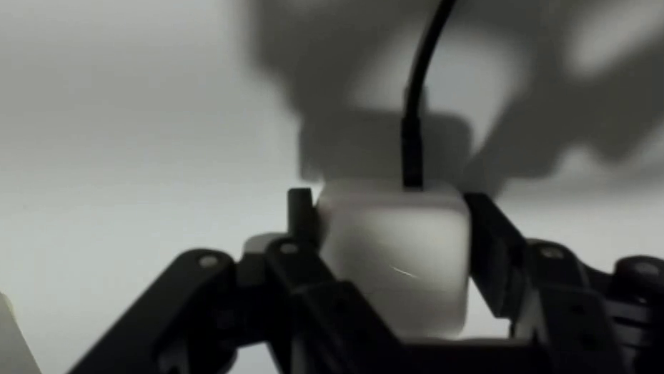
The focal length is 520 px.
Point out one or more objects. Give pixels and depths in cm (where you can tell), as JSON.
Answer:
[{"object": "white charger block", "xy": [404, 256], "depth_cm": 15.2}, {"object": "black cable", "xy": [432, 34]}]

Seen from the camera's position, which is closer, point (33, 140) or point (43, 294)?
point (33, 140)

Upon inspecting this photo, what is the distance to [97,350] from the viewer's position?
0.292ft

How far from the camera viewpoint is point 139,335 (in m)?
0.093

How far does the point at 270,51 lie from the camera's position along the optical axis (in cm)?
16.1

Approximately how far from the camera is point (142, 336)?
0.092 meters

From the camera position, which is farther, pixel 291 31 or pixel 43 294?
pixel 43 294

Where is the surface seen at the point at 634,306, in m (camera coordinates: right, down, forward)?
(0.066, 0.026, 0.120)

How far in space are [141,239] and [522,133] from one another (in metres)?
0.148

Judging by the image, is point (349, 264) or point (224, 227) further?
point (224, 227)

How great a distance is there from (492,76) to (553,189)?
42 mm

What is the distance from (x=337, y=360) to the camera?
85 mm

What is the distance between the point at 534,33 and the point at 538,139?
0.105 feet

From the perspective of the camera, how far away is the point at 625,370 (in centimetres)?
8.3

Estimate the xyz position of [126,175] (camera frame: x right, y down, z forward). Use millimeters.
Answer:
(-78, -4, 195)

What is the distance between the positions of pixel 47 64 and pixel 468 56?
141 millimetres

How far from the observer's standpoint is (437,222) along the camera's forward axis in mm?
150

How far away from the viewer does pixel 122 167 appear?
194mm
